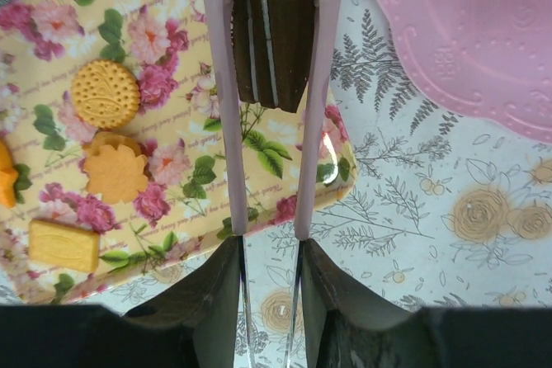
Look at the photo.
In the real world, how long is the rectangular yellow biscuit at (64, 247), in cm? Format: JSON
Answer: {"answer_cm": 5.7}
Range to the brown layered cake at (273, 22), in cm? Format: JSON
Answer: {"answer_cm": 11.0}
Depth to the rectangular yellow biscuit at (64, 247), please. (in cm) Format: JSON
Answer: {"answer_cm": 28.6}
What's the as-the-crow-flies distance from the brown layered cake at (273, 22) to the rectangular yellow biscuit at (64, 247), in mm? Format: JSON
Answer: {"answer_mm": 260}
